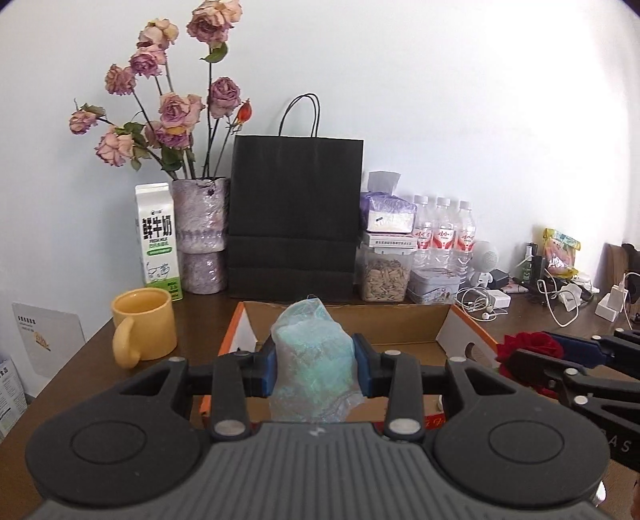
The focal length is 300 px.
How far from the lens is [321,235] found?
0.577m

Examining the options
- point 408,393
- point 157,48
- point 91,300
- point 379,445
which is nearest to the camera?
point 379,445

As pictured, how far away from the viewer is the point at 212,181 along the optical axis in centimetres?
52.8

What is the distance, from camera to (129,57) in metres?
0.514

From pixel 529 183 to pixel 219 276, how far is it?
86.4 cm

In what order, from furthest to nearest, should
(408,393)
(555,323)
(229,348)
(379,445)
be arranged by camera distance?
1. (555,323)
2. (229,348)
3. (408,393)
4. (379,445)

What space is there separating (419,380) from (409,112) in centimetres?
69.5

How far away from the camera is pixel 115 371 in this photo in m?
0.323

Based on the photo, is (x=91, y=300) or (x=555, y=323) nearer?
(x=555, y=323)

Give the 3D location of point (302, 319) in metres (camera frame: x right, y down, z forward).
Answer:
(-0.007, 0.024, 0.135)

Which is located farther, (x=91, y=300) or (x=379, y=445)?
(x=91, y=300)

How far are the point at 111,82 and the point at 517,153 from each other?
0.983 m

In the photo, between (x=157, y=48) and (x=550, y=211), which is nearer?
(x=157, y=48)

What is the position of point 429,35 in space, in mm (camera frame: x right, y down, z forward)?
(286, -595, 553)

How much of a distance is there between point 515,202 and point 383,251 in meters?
0.473

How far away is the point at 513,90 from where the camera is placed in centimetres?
60.0

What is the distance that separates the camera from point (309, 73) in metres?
0.579

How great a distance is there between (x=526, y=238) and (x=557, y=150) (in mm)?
315

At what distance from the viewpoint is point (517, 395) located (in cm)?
6.3

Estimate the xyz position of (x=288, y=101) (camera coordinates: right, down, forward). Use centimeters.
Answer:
(-6.7, -37.4, 59.7)

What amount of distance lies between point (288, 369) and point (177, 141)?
467mm

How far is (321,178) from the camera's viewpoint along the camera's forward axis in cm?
55.1

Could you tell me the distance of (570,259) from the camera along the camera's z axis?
2.365ft
